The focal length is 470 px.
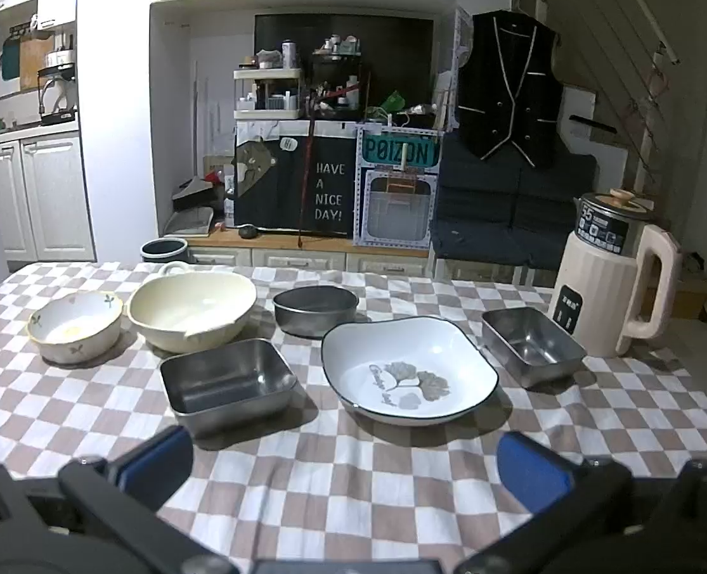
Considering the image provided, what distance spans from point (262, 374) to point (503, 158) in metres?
1.830

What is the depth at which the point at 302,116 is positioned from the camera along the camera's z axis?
2.179 m

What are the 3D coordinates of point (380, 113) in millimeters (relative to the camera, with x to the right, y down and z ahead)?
(130, -851, 2197)

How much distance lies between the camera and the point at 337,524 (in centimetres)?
36.0

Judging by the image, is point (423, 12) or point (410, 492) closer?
point (410, 492)

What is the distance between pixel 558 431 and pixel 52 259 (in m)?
2.851

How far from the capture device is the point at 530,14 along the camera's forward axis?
1.808 m

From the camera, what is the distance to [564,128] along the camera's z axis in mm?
1988

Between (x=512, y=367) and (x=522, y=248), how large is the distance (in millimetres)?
1562

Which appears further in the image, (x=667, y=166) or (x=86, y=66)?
(x=667, y=166)

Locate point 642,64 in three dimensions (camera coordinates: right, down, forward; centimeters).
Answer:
(143.6, -114.8, 185.1)

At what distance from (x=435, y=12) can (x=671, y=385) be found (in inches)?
83.57

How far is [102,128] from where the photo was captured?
2078 millimetres

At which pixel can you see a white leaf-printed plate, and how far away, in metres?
(409, 371), 0.570 metres

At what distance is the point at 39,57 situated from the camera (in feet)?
7.446

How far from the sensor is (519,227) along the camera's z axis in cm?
216.4

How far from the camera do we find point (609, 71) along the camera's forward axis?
1.883m
